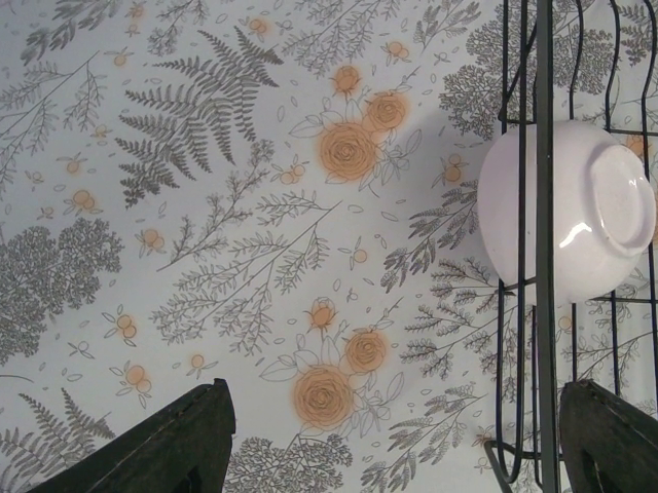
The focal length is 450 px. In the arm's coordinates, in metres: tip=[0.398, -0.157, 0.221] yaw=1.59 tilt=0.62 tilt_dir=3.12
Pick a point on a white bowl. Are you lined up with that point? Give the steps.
White bowl: pixel (602, 190)
Where the gripper would land if lowered vertically: (387, 351)
Gap right in the image ≈ 0.109 m
Gap up in the image ≈ 0.082 m
Image right, in the arm's axes = (cos(yaw), sin(yaw)) = (cos(1.59), sin(1.59)) = (-0.019, 1.000)
Image up, in the arm's axes = (-sin(yaw), cos(yaw)) = (-1.000, -0.019)
Move = gap right × image right + gap up × image up = 0.109 × (-0.019, 1.000) + 0.082 × (-1.000, -0.019) = (-0.084, 0.107) m
Goal = tip + move = (0.398, -0.157) + (-0.084, 0.107) = (0.314, -0.050) m
Length of the move = √((-0.084)² + 0.107²) = 0.136 m
Lined up (within 0.02 m)? 0.136 ≥ 0.02, so no
